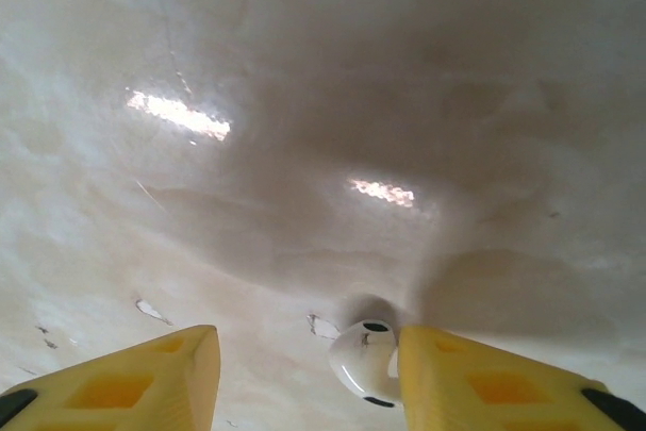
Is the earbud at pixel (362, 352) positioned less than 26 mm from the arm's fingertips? yes
